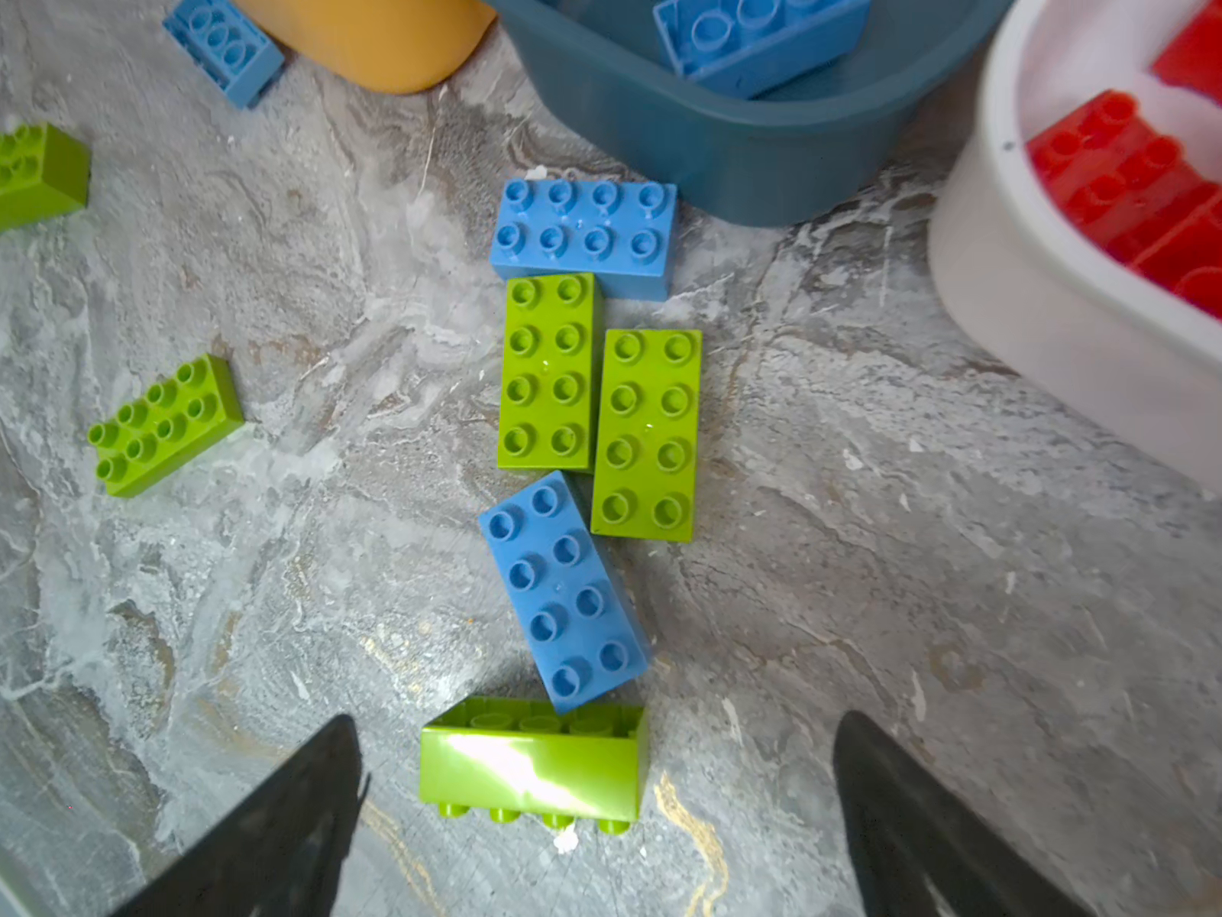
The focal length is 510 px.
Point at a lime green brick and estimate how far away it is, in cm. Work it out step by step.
Position in the image: (532, 766)
Edge pixels: (420, 758), (646, 769)
Size in pixels = √((646 − 420)² + (769 − 758)²) = 226 px
Actual size ≈ 6.5 cm
Distance from the camera = focal length × actual size / size in pixels = 510 × 6.5 / 226 = 14.7 cm
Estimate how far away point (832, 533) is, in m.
0.164
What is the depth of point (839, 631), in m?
0.159
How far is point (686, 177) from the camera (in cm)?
16.5
